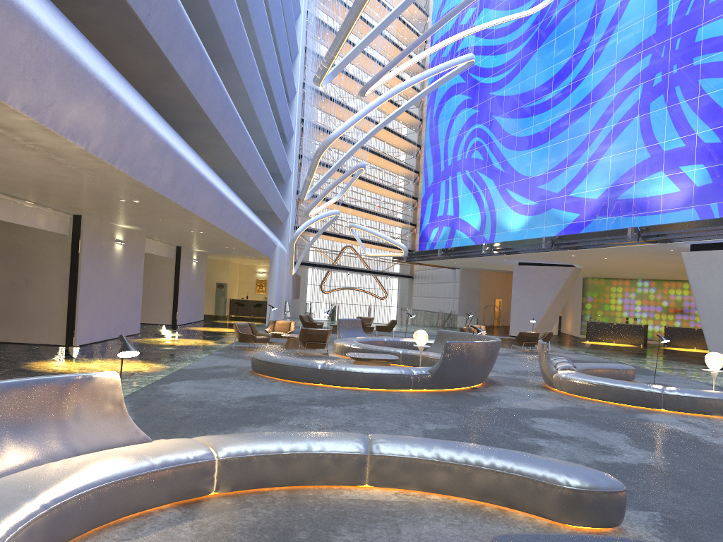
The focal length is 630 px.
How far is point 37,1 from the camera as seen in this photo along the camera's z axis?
648 cm

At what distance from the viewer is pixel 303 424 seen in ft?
27.3

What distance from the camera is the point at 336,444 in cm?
567

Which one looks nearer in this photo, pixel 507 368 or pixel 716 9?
pixel 507 368

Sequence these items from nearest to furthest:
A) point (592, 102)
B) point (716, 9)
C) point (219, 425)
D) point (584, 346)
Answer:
point (219, 425), point (716, 9), point (592, 102), point (584, 346)

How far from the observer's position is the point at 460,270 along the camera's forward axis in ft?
156

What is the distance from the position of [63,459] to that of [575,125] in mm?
27447

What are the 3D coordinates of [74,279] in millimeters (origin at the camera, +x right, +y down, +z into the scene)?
(-7457, -326, 16259)

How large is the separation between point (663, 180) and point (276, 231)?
2351cm

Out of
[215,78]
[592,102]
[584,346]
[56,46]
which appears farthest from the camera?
[584,346]

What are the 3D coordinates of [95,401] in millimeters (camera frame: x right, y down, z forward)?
(-2176, 897, 5122)

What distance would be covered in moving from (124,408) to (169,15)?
26.9ft

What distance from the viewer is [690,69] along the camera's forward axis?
2214 centimetres

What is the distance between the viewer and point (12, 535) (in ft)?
11.2

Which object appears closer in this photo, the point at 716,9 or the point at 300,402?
the point at 300,402

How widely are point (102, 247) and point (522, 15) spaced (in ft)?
62.4

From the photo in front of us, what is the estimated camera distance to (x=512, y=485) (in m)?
5.21

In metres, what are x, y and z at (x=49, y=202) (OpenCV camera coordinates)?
(-7.09, -2.03, 14.20)

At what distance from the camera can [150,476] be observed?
4.71 metres

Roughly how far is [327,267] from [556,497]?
145 feet

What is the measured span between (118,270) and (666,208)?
62.5ft

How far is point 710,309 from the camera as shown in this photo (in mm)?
21117

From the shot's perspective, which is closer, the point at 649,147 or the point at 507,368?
the point at 507,368
